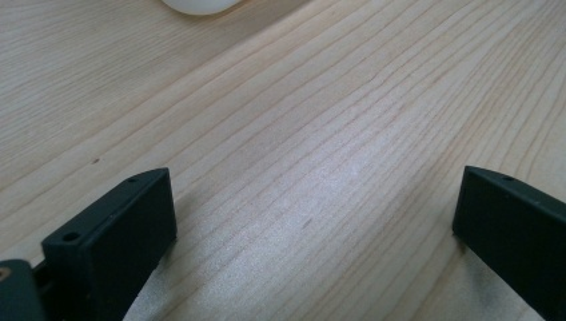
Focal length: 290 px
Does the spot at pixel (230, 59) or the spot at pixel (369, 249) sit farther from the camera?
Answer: The spot at pixel (230, 59)
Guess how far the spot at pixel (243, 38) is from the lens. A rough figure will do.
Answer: 14 cm
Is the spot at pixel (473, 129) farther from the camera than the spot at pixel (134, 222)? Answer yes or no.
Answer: Yes
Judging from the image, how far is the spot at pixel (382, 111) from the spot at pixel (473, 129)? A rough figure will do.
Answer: 4 cm
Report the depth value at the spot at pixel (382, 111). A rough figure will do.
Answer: 12 cm
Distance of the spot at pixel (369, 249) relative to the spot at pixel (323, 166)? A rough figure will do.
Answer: 3 cm
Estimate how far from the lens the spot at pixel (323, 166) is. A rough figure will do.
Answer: 11 cm
